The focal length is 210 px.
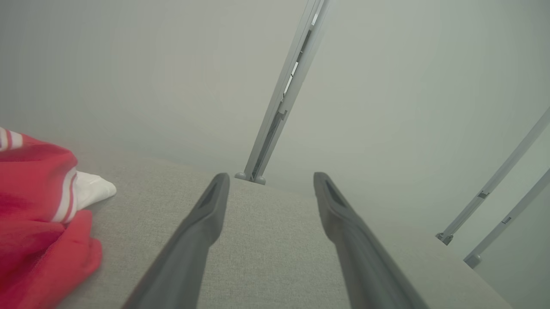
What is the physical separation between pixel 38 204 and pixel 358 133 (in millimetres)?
756

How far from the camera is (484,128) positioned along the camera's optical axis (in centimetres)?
76.7

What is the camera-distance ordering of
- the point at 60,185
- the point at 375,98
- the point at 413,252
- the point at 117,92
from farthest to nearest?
the point at 375,98
the point at 117,92
the point at 413,252
the point at 60,185

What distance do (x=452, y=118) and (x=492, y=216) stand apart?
1.647 ft

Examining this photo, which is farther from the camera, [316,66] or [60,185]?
[316,66]

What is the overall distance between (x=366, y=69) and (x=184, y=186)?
60.8 cm

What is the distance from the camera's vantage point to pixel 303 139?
72.7cm

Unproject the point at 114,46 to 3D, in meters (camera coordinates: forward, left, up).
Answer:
(0.531, 0.410, 0.264)

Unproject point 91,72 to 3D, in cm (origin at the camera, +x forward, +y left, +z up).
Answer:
(54.7, 48.8, 20.5)

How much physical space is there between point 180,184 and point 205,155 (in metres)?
0.348

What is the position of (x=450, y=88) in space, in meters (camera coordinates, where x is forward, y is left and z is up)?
(0.693, -0.594, 0.205)

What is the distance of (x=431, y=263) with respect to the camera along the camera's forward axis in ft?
1.423

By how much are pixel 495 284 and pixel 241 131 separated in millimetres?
1140

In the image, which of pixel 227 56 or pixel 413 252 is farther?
pixel 227 56

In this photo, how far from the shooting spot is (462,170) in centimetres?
83.7

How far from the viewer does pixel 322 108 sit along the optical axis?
68.9 cm

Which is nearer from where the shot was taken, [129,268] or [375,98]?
[129,268]

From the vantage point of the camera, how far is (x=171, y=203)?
0.307 metres

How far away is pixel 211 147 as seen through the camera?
0.690m

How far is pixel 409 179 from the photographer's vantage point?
2.729 ft

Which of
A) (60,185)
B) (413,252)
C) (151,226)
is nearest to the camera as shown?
(60,185)

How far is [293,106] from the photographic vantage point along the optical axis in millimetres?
678

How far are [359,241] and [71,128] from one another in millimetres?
824
